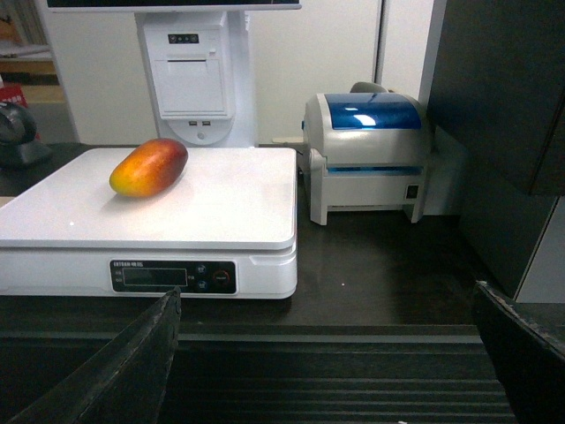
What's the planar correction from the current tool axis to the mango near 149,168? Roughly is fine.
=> 18 centimeters left, then 9 centimeters down
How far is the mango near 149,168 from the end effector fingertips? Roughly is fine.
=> 37 centimeters
